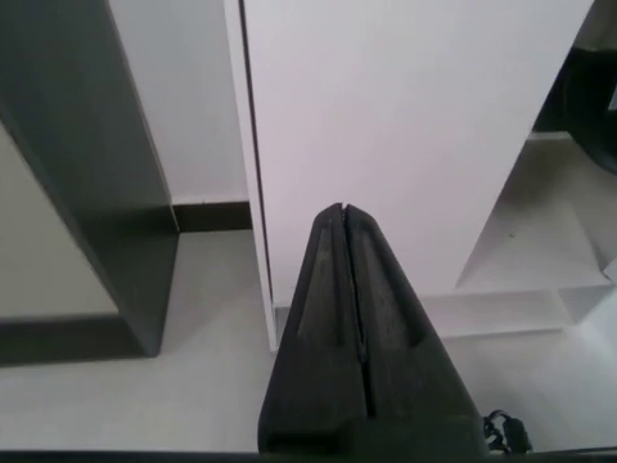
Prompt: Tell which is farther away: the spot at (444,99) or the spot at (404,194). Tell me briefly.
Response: The spot at (404,194), by depth.

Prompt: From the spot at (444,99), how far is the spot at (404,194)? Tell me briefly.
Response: About 10.5 centimetres, straight-line.

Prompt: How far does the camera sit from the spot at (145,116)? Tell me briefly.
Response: That's 62.2 centimetres.

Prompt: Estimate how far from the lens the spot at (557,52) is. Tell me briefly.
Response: Looks like 31.6 centimetres.

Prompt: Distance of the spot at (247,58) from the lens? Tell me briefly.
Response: 30.5 centimetres or so.

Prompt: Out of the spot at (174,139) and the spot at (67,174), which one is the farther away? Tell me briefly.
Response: I'd go with the spot at (174,139).

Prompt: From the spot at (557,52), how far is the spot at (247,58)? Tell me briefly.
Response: ~23.3 centimetres

